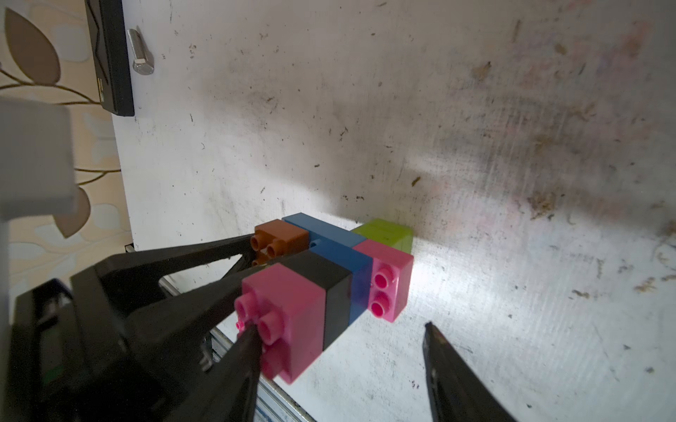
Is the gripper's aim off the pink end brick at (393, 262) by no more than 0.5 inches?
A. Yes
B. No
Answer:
B. No
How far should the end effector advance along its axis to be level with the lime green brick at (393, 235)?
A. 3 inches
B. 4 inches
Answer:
A. 3 inches
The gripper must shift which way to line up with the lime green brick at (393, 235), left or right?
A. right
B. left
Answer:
A. right
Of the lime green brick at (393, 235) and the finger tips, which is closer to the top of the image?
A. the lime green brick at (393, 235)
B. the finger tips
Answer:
A. the lime green brick at (393, 235)
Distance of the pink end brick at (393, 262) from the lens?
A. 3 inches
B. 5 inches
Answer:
B. 5 inches
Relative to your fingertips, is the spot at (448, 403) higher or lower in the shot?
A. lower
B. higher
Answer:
A. lower
